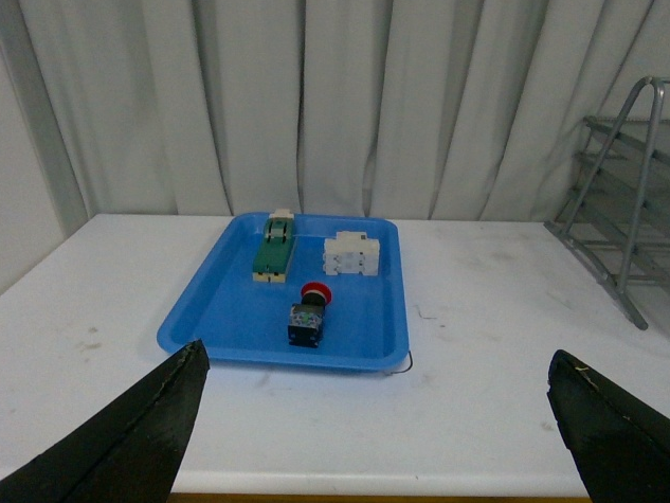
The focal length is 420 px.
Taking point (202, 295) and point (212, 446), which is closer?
point (212, 446)

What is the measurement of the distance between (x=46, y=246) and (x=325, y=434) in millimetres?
527

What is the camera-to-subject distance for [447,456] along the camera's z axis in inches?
14.01

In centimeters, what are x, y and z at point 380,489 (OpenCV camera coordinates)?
(3.7, 19.2, 33.7)

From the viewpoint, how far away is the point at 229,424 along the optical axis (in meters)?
0.38

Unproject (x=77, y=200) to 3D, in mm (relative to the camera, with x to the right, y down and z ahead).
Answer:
(-430, -85, 699)

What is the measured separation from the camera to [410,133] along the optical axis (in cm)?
64.6

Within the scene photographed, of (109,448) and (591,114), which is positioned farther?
(591,114)

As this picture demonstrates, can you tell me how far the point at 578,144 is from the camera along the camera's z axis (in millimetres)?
650

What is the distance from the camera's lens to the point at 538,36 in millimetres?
577

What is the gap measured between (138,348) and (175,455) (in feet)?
1.37

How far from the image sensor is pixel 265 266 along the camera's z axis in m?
0.56

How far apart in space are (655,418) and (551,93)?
63.8 cm

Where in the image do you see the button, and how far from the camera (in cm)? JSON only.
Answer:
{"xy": [308, 312], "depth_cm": 46.5}

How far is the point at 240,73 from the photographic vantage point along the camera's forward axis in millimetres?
592

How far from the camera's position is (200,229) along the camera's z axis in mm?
697

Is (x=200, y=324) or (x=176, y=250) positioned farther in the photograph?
(x=176, y=250)

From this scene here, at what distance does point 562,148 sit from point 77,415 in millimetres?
720
